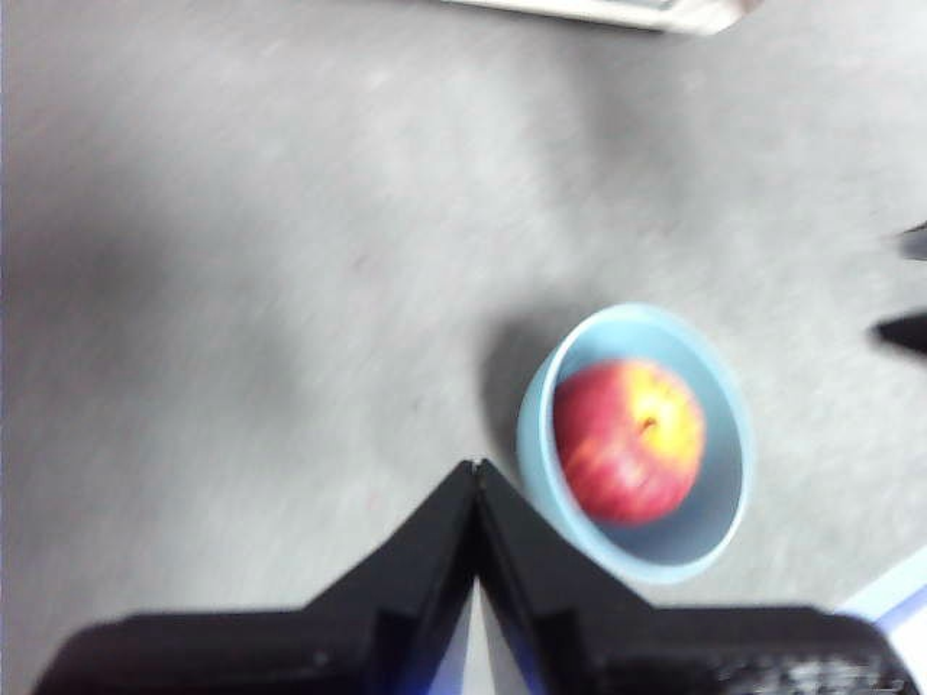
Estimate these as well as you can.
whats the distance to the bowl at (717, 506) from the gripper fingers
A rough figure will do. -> 222 mm
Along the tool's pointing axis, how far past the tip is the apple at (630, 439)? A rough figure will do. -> 137 mm
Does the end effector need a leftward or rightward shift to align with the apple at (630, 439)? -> right
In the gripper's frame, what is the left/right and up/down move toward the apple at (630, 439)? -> right by 67 mm; down by 65 mm
